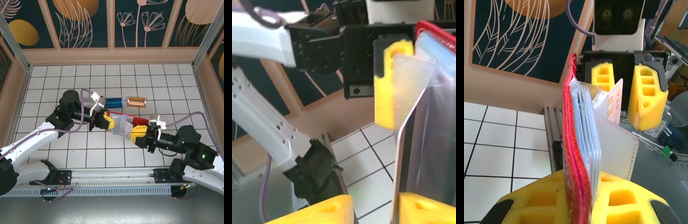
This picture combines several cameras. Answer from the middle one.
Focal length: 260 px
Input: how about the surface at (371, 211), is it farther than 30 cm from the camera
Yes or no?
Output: yes
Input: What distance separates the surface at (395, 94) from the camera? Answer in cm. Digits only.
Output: 13.5
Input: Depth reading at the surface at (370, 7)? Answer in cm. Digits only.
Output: 19.5
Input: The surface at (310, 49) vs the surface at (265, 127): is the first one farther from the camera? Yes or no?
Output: no
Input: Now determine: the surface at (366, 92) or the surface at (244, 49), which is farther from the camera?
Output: surface at (244, 49)
